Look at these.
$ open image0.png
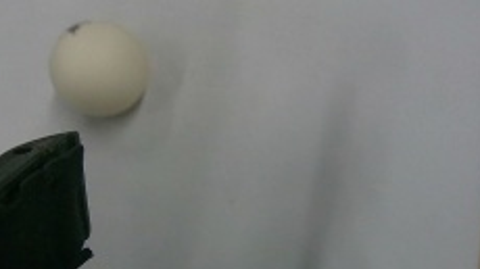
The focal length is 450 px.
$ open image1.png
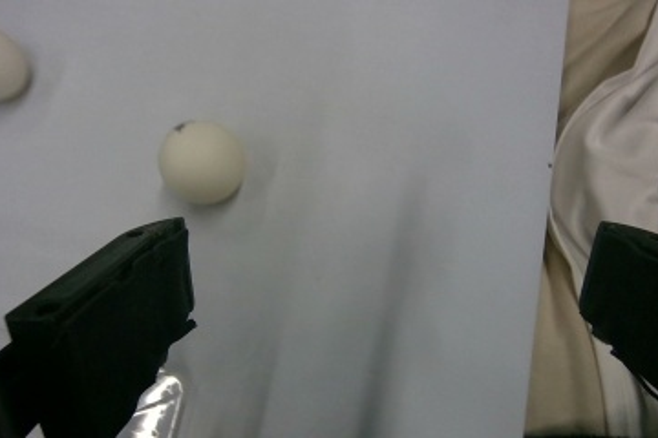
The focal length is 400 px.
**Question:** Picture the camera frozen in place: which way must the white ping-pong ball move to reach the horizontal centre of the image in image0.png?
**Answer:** right

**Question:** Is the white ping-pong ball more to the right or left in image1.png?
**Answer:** left

